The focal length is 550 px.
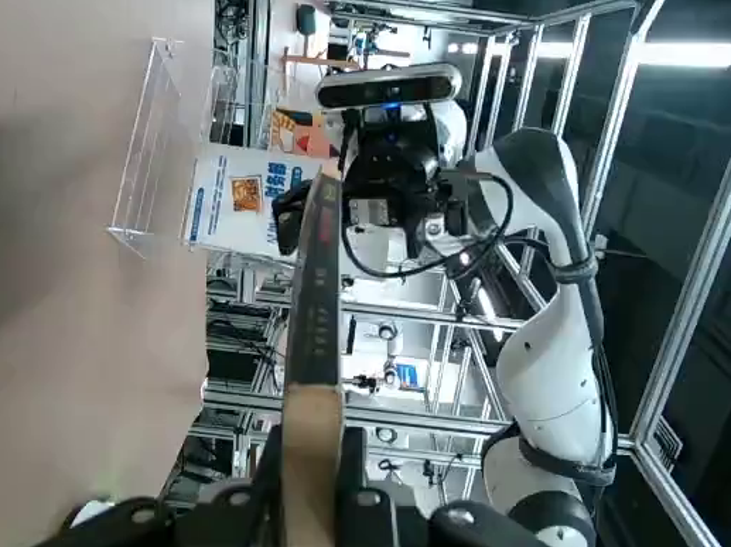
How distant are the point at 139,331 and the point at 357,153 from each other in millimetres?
614

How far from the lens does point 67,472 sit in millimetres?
712

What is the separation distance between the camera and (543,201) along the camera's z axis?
51.4 centimetres

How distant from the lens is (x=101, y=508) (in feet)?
2.574

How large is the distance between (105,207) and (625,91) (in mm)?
1703

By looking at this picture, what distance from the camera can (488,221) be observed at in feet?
1.675

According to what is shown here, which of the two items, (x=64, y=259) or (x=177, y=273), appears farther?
(x=177, y=273)

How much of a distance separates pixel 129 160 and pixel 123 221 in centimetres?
9.0

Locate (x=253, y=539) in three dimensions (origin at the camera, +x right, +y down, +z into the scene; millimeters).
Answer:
(-21, 50, 102)

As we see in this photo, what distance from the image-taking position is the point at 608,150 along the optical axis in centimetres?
191.3

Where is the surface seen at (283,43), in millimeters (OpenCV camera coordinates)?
(-307, -860, 2036)

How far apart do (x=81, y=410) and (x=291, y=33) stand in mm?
1899

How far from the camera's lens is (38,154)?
569 mm

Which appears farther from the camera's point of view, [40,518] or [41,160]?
[40,518]

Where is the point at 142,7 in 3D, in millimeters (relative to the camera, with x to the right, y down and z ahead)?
(-321, -382, 775)

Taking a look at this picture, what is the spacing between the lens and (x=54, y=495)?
0.683 meters

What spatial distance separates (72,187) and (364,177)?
39.0cm

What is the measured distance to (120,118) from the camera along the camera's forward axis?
75.5 centimetres

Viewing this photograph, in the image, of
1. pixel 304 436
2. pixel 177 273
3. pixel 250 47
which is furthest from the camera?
pixel 250 47

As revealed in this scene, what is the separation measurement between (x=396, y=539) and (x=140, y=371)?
0.948 m

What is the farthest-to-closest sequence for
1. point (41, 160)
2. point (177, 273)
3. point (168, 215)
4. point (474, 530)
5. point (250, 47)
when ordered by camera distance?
1. point (250, 47)
2. point (177, 273)
3. point (168, 215)
4. point (41, 160)
5. point (474, 530)

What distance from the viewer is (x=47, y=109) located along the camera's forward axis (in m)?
0.574
